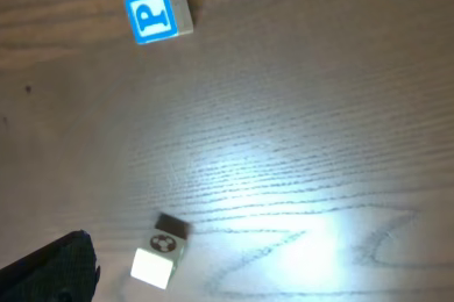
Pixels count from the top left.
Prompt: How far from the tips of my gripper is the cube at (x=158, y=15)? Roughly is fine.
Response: roughly 19cm

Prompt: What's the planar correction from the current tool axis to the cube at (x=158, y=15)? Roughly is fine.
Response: left by 7cm; up by 3cm

